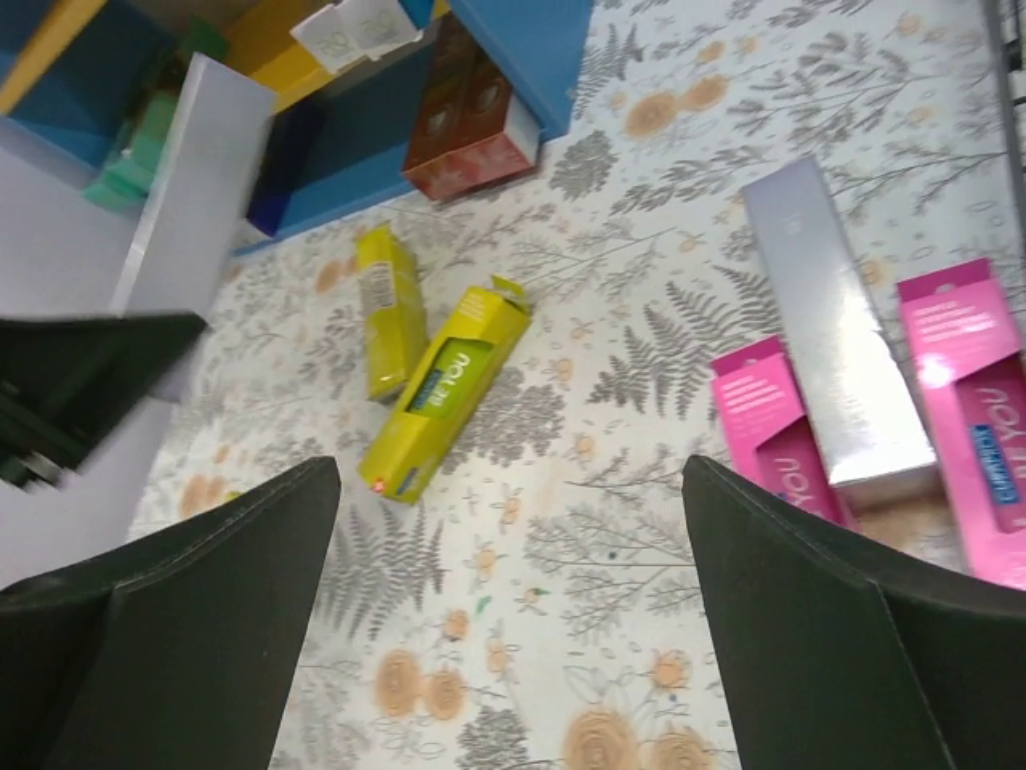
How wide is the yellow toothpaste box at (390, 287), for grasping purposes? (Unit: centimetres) About 4.8 centimetres.
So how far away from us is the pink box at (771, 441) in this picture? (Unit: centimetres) About 28.4 centimetres.
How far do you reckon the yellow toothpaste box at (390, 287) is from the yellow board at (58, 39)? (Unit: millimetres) About 335 millimetres.
